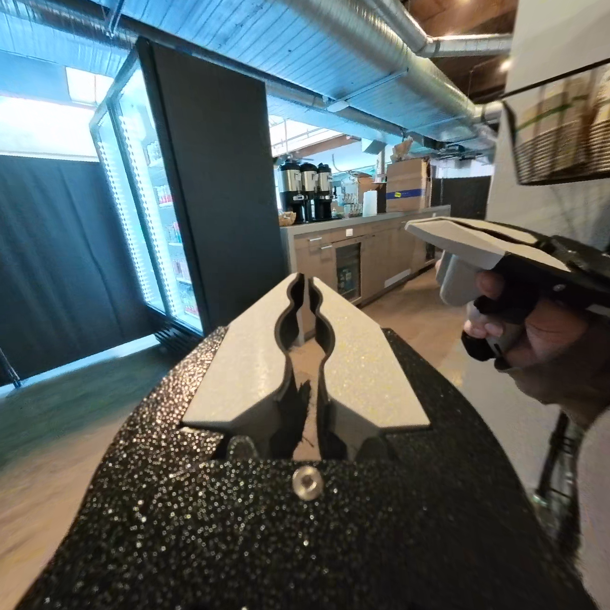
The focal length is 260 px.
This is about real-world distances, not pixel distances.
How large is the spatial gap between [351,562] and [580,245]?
0.276m

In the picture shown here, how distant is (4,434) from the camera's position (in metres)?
1.689

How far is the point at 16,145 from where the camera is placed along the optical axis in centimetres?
226.1

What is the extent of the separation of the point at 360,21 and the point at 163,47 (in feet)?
6.235

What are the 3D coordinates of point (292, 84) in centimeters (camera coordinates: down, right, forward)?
(-285.5, -15.9, 331.7)

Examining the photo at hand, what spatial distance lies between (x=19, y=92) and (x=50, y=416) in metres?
2.732

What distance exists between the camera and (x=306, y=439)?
1.390 metres

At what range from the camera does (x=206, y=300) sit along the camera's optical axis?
1.638 metres

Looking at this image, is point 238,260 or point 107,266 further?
point 107,266

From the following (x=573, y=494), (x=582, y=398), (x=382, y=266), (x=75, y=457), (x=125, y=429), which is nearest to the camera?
(x=125, y=429)

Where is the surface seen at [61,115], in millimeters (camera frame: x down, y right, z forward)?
(-1790, -2297, 2414)

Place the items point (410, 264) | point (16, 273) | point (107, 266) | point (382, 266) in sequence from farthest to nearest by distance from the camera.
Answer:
point (410, 264), point (382, 266), point (107, 266), point (16, 273)

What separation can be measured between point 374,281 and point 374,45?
2343mm

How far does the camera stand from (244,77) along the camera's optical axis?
1.538m

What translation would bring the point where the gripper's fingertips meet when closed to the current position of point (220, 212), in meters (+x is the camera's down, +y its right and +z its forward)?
(-0.561, -0.523, 1.439)

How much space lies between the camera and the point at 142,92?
141.5 centimetres

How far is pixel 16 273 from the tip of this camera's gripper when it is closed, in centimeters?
291.1

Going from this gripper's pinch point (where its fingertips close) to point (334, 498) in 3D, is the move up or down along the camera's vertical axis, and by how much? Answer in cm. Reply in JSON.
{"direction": "down", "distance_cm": 5.1}

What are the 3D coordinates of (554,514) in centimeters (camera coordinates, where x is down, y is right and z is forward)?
(59.7, 71.2, 72.9)

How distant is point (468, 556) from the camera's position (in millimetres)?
41

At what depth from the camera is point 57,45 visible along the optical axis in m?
2.017

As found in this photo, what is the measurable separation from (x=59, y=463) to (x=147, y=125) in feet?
6.843

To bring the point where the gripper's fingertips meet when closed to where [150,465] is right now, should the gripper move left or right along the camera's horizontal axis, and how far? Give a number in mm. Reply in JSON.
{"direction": "left", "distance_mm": 34}

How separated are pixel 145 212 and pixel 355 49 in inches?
96.06

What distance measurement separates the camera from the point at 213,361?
81 mm

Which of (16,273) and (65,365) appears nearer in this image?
(16,273)

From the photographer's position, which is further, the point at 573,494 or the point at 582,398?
the point at 573,494
